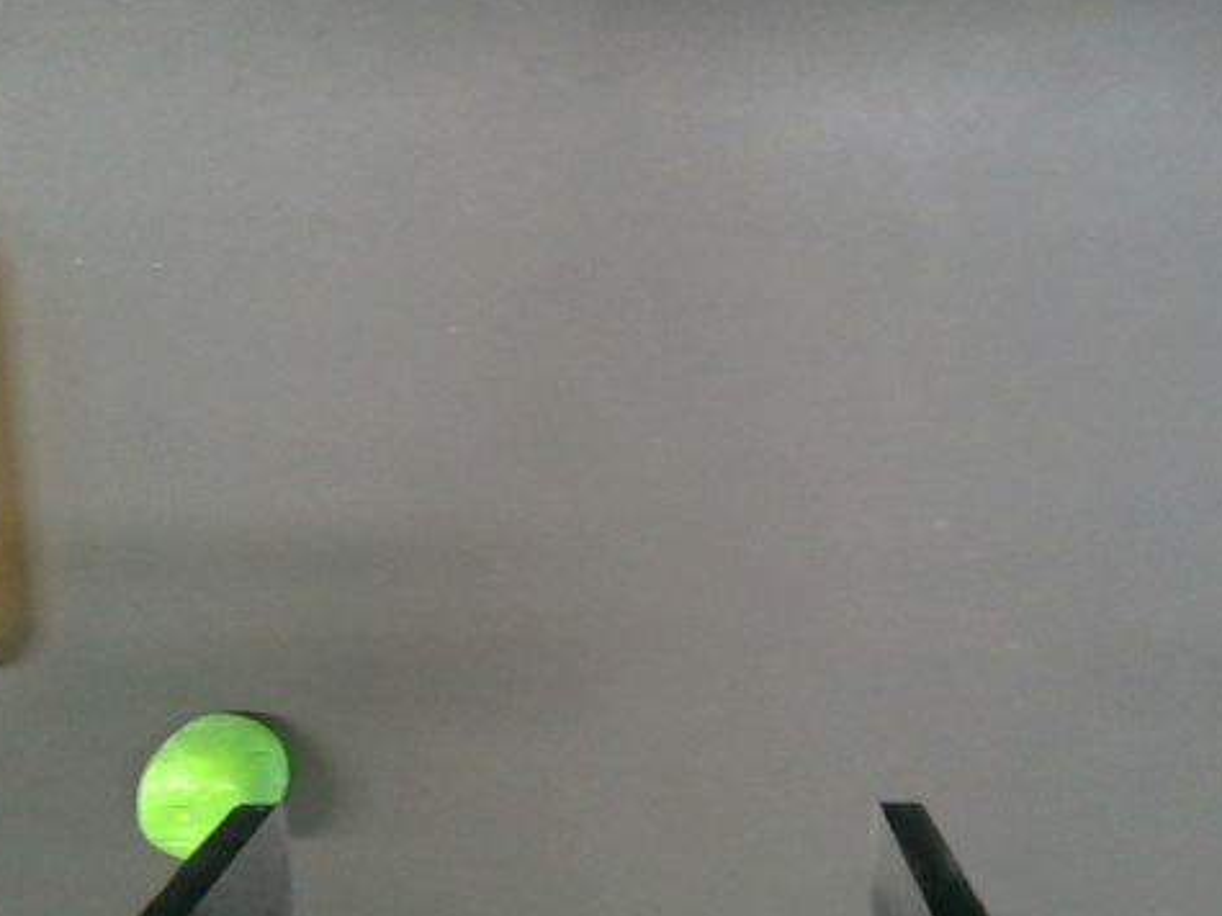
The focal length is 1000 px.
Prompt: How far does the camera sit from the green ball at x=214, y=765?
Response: 55.0 cm

